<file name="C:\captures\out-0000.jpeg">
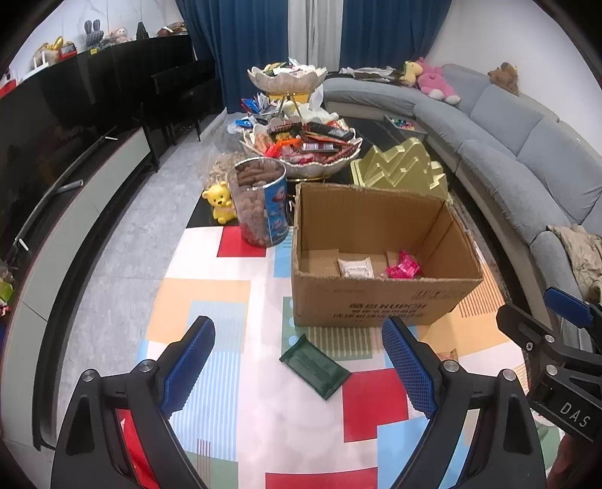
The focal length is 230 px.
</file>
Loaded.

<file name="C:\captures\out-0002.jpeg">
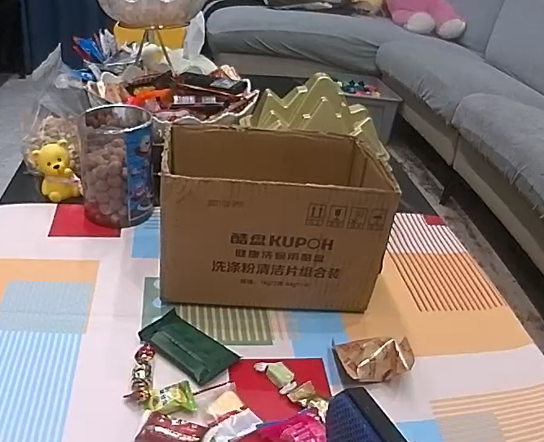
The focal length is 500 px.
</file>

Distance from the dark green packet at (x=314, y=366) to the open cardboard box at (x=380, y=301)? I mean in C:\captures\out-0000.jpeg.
Looks like 0.131 metres.
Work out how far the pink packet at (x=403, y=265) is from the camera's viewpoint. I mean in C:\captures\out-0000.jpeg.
Estimated at 0.353 metres.
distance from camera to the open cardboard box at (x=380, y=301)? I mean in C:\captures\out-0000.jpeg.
It's roughly 0.254 metres from the lens.
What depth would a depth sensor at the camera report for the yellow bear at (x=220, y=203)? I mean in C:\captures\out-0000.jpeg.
Close to 0.445 metres.
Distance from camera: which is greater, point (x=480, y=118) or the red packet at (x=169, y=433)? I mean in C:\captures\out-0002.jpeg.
That's point (x=480, y=118).
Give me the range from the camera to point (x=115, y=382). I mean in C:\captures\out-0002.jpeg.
It's about 0.428 metres away.
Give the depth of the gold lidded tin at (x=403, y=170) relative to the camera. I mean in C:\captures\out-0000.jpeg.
Approximately 0.362 metres.
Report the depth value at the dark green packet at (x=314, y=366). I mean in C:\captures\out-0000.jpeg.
0.296 metres or so.
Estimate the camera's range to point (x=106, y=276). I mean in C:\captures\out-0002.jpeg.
Roughly 0.553 metres.
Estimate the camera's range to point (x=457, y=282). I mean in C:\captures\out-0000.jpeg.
Point (x=457, y=282) sits about 0.215 metres away.
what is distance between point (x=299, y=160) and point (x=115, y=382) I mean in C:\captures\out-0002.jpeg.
About 0.336 metres.
